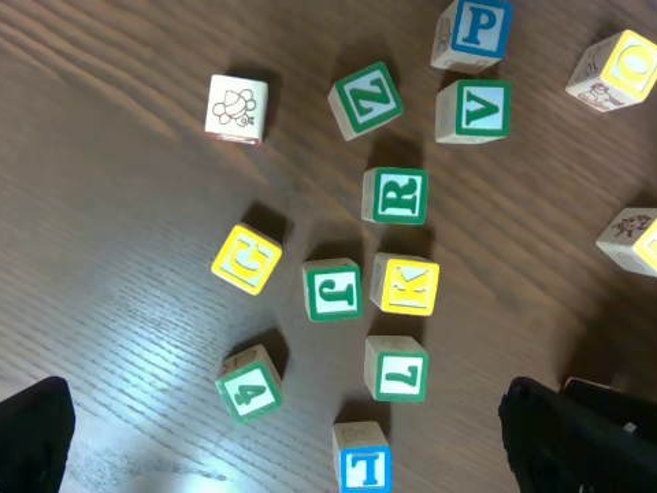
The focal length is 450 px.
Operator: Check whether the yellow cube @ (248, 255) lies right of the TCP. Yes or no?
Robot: No
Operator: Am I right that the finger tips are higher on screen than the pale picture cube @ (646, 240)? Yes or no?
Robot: No.
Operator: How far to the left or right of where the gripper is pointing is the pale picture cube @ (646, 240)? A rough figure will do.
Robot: I need to move sideways to line up with the pale picture cube @ (646, 240), and the move is 8 inches to the right.
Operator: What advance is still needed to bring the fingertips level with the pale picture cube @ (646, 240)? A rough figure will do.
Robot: For the fingertips to be even with the pale picture cube @ (646, 240), the arm must advance 6 inches.
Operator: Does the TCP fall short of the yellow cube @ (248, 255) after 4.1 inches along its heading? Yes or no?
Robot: Yes
